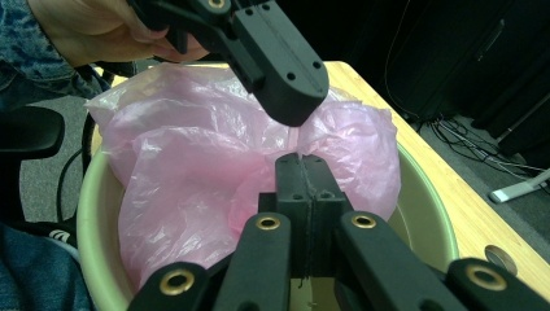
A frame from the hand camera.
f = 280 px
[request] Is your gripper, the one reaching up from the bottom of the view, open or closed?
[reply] My gripper looks closed, with its fingertips together.
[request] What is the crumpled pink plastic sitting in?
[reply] It is in a round, pale green container.
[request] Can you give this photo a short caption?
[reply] Black grippers over a pink-lined green bin
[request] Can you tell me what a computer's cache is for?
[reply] A cache keeps recently or often used data close at hand so it can be fetched faster.
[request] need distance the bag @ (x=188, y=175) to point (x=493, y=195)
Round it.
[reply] 191 centimetres
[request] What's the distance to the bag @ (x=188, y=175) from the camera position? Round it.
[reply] 14 centimetres
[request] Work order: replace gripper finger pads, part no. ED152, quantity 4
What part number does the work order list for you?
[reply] ED152
